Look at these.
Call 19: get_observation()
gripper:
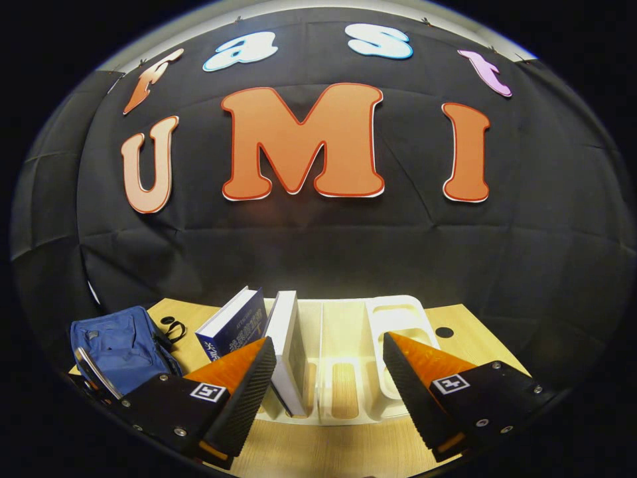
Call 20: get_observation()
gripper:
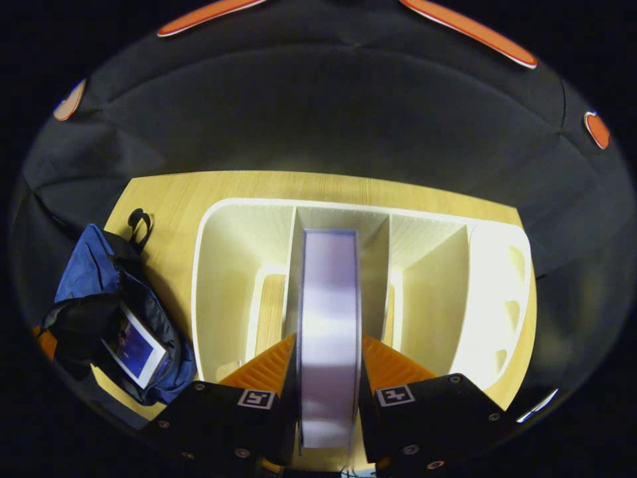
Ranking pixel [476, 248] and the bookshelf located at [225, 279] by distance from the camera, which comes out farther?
The bookshelf located at [225, 279] is the more distant one.
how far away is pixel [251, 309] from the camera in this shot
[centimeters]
It's roughly 31.0 centimeters from the lens.
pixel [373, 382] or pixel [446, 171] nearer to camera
Pixel [373, 382].
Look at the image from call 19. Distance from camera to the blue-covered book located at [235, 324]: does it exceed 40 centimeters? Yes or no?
no
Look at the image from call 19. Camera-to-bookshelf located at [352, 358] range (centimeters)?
It's 39.9 centimeters away.
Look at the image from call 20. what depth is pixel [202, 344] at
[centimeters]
It's roughly 17.2 centimeters from the lens.
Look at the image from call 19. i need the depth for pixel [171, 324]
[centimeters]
Depth: 47.5 centimeters.
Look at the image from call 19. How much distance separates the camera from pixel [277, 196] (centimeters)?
It's roughly 46.2 centimeters from the lens.
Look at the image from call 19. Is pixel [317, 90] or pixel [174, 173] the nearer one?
It looks like pixel [317, 90] is nearer.
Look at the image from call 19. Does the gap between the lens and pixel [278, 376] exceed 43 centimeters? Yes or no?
no
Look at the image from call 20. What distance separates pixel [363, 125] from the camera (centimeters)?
Estimated at 24.8 centimeters.
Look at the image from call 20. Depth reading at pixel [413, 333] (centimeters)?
Roughly 24.6 centimeters.
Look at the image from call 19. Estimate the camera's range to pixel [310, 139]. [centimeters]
It's 40.9 centimeters away.
